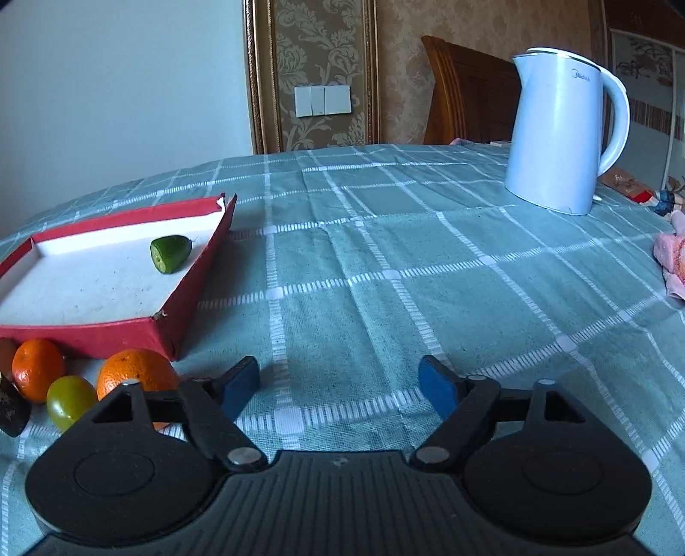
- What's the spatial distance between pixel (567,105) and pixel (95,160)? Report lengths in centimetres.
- About 104.2 centimetres, straight-line.
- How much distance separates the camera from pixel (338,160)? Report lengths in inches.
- Its depth is about 21.2 inches.
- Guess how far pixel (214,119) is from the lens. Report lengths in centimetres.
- About 76.5 centimetres from the camera.
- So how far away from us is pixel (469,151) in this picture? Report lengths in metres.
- That's 0.639 metres.
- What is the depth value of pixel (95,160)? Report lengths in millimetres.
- The depth is 647 millimetres.
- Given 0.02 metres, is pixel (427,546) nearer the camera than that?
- No.
